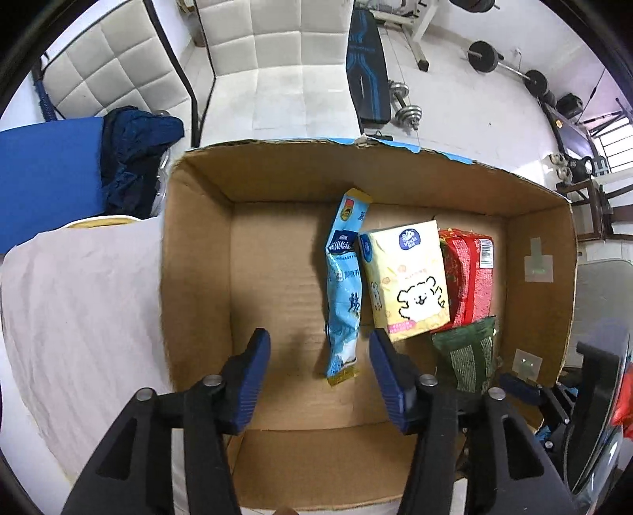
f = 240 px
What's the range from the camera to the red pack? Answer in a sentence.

The z-distance from the camera to the red pack is 18.5 cm.

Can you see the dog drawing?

yes

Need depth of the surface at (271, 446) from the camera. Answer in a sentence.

From the lens, the surface at (271, 446) is about 17.7 cm away.

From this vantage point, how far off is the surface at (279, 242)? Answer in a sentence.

As far as I can tell, the surface at (279, 242) is 20.0 cm from the camera.

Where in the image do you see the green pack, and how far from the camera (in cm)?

(469, 357), 17.2 cm

